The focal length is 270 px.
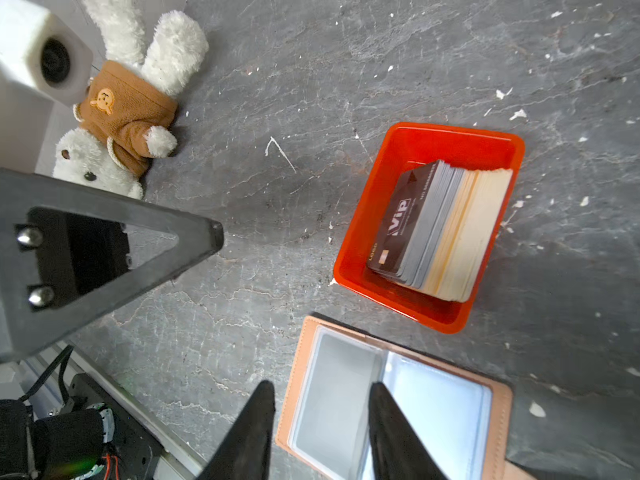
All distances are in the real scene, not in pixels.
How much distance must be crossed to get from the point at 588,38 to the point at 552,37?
2.3 centimetres

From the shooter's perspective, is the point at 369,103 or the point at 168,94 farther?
the point at 168,94

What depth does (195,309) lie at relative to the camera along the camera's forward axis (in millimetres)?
322

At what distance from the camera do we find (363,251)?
228 mm

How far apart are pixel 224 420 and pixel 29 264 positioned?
0.751 ft

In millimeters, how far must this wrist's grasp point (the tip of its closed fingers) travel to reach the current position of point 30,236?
119

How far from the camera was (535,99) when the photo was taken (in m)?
0.215

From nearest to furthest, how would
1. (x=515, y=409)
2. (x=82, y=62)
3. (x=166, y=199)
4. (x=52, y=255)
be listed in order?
1. (x=52, y=255)
2. (x=82, y=62)
3. (x=515, y=409)
4. (x=166, y=199)

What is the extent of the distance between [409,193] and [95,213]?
0.198m

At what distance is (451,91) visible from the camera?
0.250 m

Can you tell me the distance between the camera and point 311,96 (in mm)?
328

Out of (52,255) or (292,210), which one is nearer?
(52,255)

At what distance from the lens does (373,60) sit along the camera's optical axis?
300 mm

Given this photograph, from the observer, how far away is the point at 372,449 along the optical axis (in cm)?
8.6

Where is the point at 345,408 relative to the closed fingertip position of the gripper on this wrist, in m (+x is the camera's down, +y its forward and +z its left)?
(0.074, 0.117, -0.021)

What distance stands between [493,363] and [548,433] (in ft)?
0.141

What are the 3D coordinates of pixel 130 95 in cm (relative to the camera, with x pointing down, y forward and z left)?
(-19.8, 39.5, 27.7)

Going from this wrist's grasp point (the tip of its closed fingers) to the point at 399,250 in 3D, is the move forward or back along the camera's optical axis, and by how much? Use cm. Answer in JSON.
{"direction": "forward", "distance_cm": 10.3}

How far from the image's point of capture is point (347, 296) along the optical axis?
0.799 ft

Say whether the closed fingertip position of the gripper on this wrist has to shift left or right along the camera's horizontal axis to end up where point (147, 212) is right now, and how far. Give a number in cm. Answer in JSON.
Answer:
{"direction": "left", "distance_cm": 7.5}

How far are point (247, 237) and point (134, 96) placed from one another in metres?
0.283

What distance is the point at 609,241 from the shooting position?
17.3 cm

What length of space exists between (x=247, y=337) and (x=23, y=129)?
8.55 inches

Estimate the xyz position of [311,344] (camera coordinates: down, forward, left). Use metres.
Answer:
(0.087, 0.237, 0.008)

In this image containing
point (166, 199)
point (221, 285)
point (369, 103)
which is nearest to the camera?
point (369, 103)

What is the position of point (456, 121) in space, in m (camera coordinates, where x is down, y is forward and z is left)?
(-0.100, 0.240, -0.122)
